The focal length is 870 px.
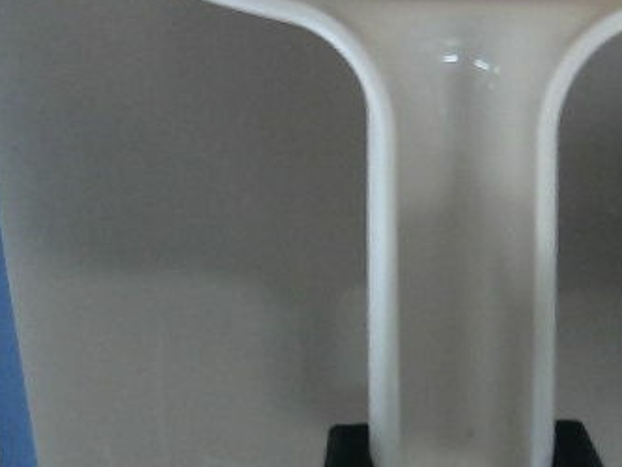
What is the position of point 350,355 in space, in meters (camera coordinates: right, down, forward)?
(0.010, 0.031, 0.221)

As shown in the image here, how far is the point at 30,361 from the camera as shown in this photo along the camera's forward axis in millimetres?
226

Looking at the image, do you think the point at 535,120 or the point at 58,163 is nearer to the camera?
the point at 535,120

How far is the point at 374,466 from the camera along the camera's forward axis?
0.468ft

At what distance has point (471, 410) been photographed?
0.488 ft

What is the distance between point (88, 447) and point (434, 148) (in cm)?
13.5

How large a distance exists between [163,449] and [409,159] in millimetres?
122

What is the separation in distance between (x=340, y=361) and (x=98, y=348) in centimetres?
6.1

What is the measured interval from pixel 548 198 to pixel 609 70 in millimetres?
74

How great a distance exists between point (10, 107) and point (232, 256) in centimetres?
6.1

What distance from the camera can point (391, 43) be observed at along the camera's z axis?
0.145m

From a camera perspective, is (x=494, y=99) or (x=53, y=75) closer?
(x=494, y=99)

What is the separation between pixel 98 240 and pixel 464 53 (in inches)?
4.30

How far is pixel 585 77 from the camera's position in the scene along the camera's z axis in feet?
0.655

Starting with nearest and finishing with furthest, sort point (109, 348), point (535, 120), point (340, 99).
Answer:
point (535, 120) → point (340, 99) → point (109, 348)

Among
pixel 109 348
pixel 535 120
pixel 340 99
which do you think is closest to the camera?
pixel 535 120

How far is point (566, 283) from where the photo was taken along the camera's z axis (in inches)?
8.38

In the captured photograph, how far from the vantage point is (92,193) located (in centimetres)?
21.4

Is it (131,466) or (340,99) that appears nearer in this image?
(340,99)

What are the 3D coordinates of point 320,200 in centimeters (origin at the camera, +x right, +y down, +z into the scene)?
(0.2, -0.8, 21.1)

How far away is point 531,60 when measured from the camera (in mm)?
141

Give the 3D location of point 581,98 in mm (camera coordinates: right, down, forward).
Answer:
(63, -32, 201)

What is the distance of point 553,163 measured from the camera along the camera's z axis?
0.463 feet
